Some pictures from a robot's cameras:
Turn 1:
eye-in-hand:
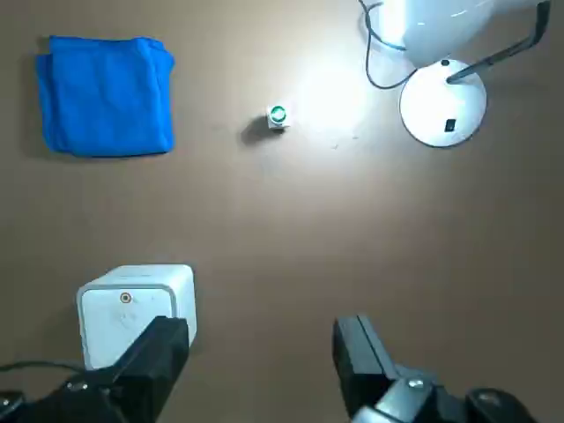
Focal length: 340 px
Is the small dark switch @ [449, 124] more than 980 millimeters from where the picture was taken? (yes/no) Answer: No.
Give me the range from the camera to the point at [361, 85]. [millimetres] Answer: Approx. 561 millimeters.
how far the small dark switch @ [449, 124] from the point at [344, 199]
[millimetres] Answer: Approx. 209 millimeters.
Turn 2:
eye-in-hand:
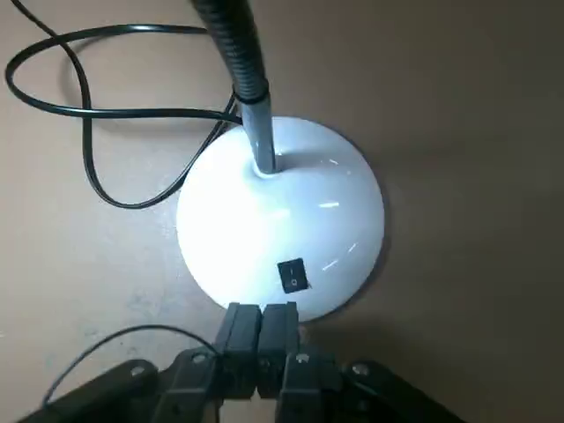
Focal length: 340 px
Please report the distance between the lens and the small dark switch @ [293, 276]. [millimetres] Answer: Approx. 211 millimeters.
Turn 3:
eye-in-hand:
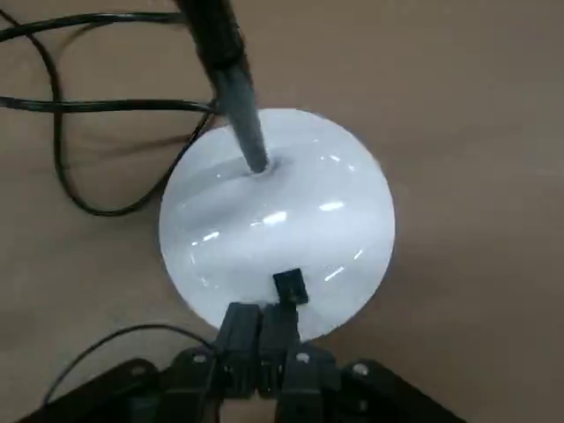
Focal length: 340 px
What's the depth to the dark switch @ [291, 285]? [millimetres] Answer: Approx. 174 millimeters.
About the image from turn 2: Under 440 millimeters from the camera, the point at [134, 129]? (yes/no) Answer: Yes.
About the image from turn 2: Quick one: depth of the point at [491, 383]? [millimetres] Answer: Approx. 225 millimeters.
